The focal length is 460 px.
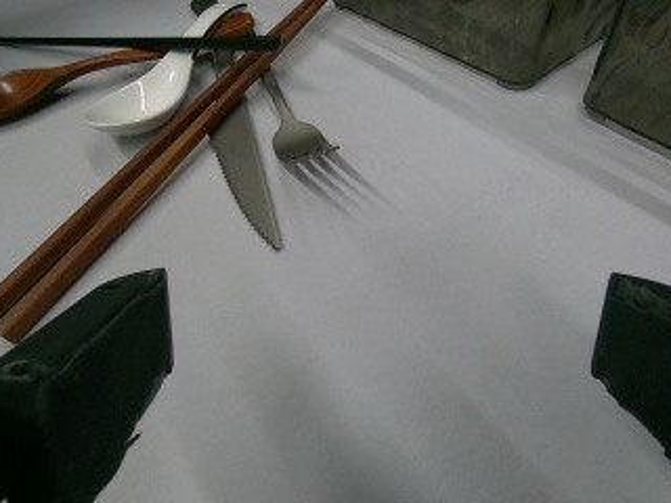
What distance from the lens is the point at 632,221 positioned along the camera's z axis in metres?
0.161

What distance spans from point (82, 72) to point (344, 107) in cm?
15.4

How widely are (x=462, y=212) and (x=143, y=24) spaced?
26.7cm

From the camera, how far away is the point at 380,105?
0.219 meters

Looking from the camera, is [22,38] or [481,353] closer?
[481,353]

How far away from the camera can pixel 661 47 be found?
158 mm

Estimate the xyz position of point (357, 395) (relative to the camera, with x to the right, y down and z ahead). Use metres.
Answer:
(0.007, 0.043, 0.135)

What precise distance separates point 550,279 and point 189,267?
0.129 meters

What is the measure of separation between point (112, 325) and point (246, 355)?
8.1 cm

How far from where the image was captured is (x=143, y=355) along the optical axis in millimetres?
78

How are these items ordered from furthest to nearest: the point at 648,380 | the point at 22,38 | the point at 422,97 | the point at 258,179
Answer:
1. the point at 22,38
2. the point at 422,97
3. the point at 258,179
4. the point at 648,380

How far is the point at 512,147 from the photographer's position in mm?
191

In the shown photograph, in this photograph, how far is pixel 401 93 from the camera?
8.79 inches

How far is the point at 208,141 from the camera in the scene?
219 millimetres

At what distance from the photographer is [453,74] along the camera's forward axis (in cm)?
22.7

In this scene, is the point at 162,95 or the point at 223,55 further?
the point at 223,55

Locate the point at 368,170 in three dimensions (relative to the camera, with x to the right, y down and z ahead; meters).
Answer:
(0.014, -0.034, 0.193)
